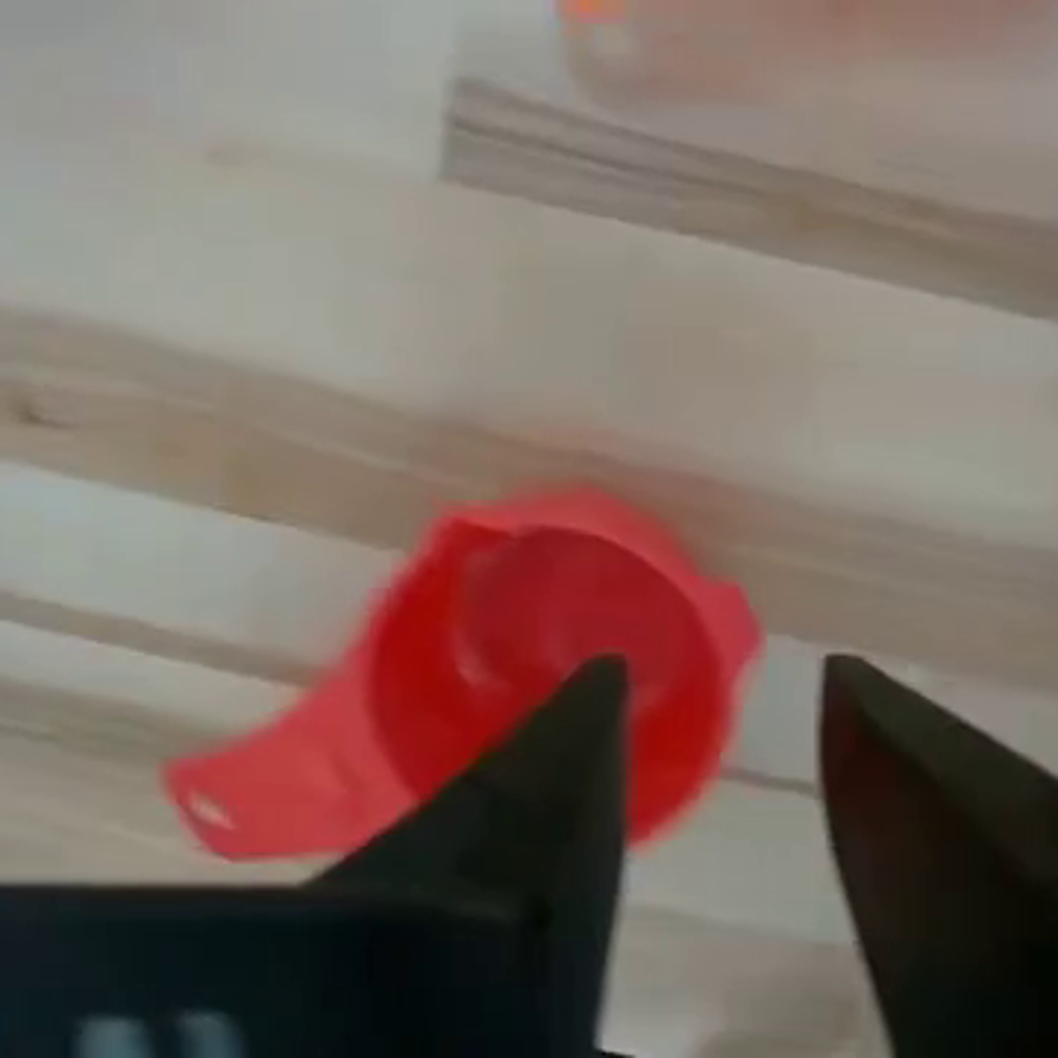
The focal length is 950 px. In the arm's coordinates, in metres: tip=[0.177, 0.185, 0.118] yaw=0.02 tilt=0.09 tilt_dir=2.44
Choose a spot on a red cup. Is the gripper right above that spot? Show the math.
Red cup: at (551, 583)
Spot straight below the gripper: (723, 459)
Gap right in the image ~ -0.042 m
Gap up in the image ~ -0.030 m
Image right, in the arm's axes = (cos(yaw), sin(yaw)) = (cos(0.02), sin(0.02)) = (1.000, 0.020)
Image up, in the arm's axes = (-sin(yaw), cos(yaw)) = (-0.020, 1.000)
Move = gap right * image right + gap up * image up = -0.042 * (1.000, 0.020) + (-0.030) * (-0.020, 1.000) = (-0.041, -0.031) m
Target = tip + move = (0.177, 0.185) + (-0.041, -0.031) = (0.136, 0.154) m
Distance to move = sqrt((-0.041)**2 + (-0.031)**2) = 0.051 m
Lined up (within 0.02 m)? 0.051 >= 0.02, so no
